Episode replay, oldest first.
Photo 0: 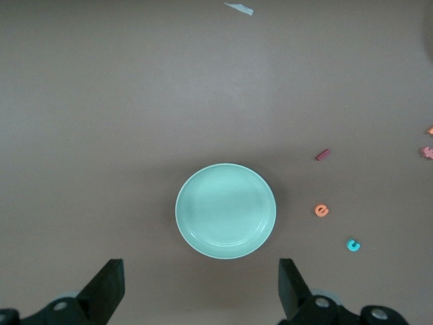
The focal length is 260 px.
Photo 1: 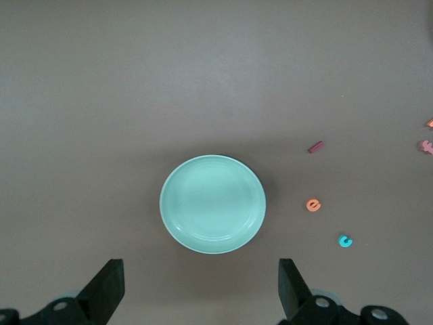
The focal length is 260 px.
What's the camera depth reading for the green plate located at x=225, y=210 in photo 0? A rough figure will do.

21 inches

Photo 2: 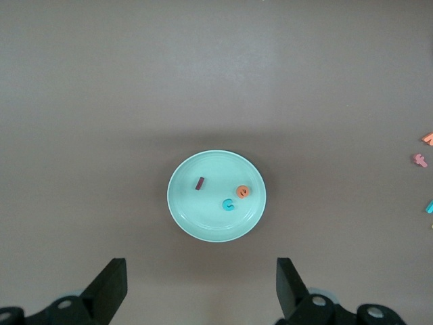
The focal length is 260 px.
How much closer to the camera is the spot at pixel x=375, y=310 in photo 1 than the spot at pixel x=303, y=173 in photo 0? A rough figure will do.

17 inches

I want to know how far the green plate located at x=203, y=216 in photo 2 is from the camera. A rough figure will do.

22 inches

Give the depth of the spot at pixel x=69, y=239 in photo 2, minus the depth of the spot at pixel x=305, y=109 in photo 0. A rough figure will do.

3 inches

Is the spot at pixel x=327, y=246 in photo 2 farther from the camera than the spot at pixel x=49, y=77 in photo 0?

yes

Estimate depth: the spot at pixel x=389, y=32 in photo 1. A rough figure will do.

18 inches

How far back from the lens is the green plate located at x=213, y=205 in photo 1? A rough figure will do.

20 inches

